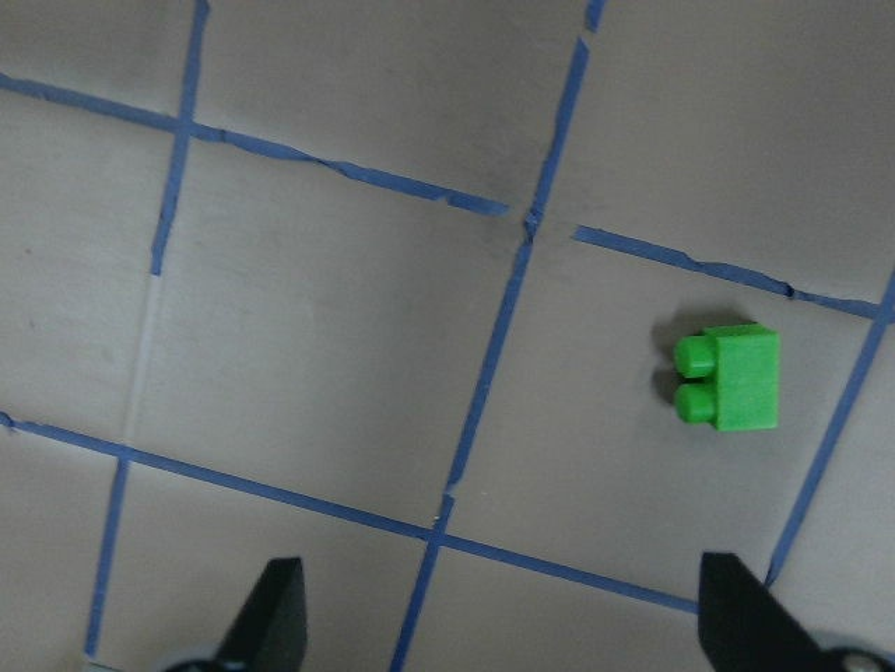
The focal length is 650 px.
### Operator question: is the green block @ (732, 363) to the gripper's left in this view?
No.

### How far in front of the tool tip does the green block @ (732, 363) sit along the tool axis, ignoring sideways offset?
About 0.250 meters.

